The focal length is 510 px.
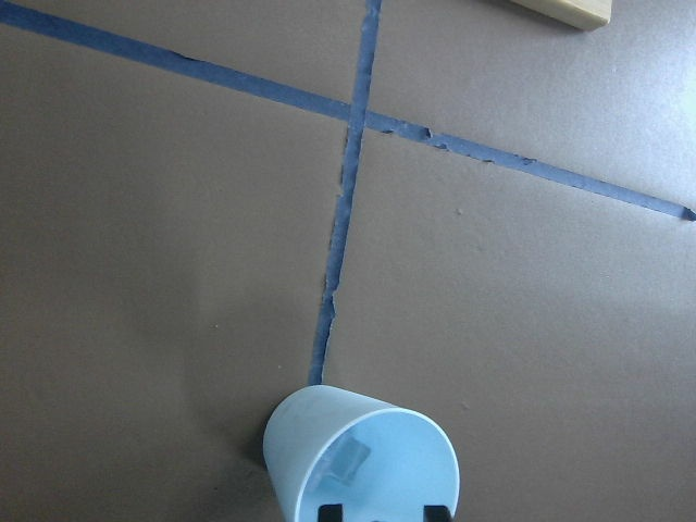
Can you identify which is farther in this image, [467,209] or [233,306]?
[467,209]

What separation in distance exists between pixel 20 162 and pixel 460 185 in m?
0.236

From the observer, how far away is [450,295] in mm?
319

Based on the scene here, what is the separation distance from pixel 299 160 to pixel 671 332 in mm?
341

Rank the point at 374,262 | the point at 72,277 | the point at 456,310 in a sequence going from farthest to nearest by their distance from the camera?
the point at 456,310 > the point at 374,262 > the point at 72,277

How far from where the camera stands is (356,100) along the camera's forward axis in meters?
0.288

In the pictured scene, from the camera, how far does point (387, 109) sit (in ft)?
0.971

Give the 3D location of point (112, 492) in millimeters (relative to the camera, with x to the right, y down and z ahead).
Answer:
(-112, 109, 240)

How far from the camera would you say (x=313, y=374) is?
28.2 centimetres

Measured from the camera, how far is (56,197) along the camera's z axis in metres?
0.227

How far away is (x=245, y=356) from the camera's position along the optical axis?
26.5 centimetres

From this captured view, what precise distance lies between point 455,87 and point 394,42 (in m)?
0.048

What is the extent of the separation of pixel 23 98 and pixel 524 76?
0.955ft

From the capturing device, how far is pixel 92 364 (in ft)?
0.773

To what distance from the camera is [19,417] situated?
22.4 cm

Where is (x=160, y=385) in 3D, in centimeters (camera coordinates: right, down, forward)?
(-9.2, 6.0, 24.8)

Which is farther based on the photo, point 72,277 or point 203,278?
point 203,278

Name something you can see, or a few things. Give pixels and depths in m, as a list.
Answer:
- ice cube (348, 459): 0.272 m
